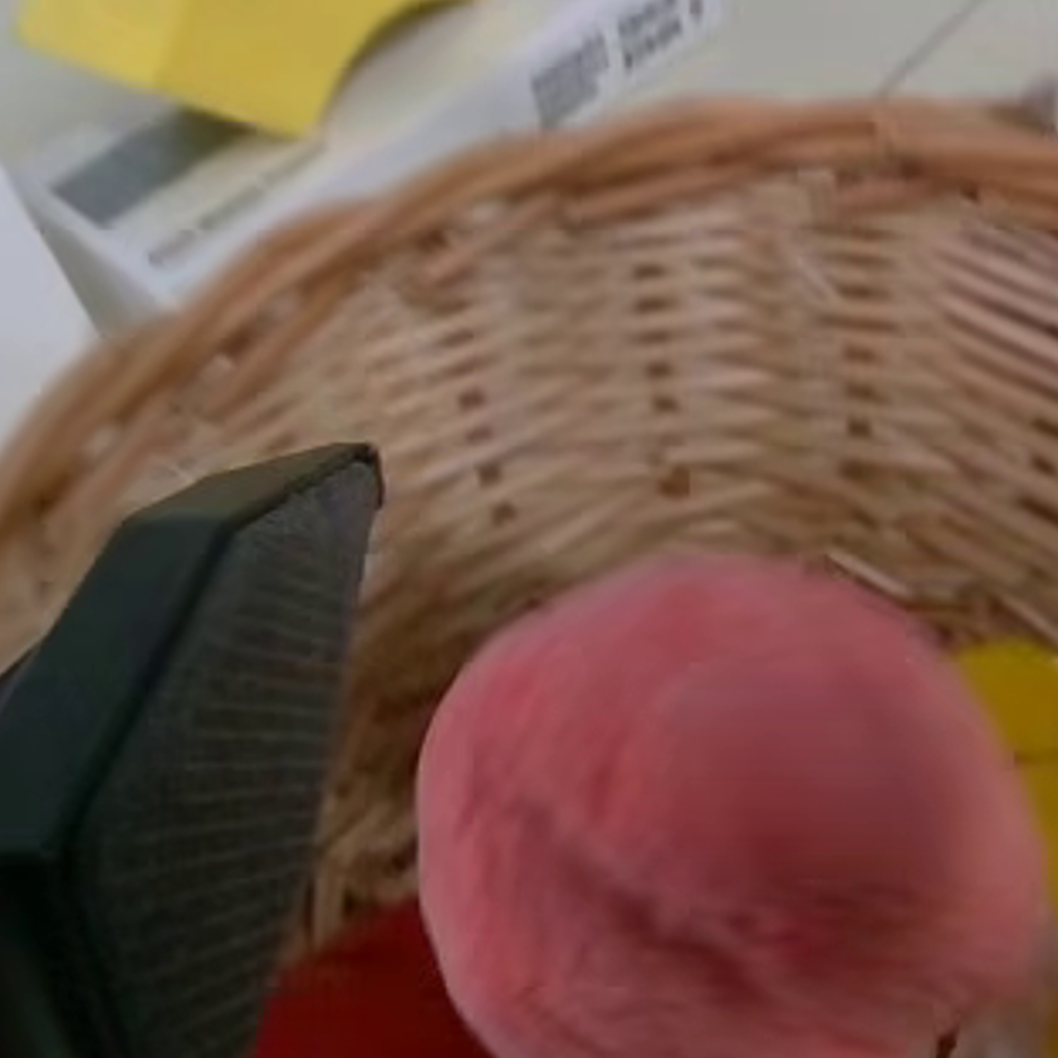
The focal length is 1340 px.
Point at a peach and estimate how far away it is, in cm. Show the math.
Location: (745, 850)
Edge pixels: (484, 1042), (948, 664)
Size in the image = √((948 − 484)² + (1042 − 664)²) = 598 px
Actual size ≈ 6.2 cm
Depth = focal length × actual size / size in the image = 1340 × 6.2 / 598 = 13.9 cm
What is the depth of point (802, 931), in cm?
12.5
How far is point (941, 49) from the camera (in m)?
0.379
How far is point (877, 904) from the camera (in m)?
0.126
